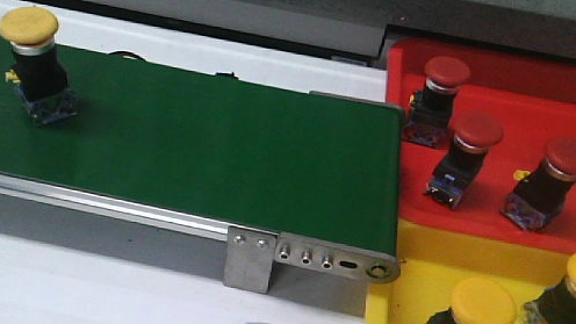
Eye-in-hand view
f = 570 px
Q: Does the red button at (447,72) surpass 0.02 meters in width? Return a boolean.
A: true
Q: how far away is the red tray from the camera in this shot
Give it in m.
A: 0.590
Q: Give me the range from the camera to the red button at (447,72). Give it in m.
A: 0.480
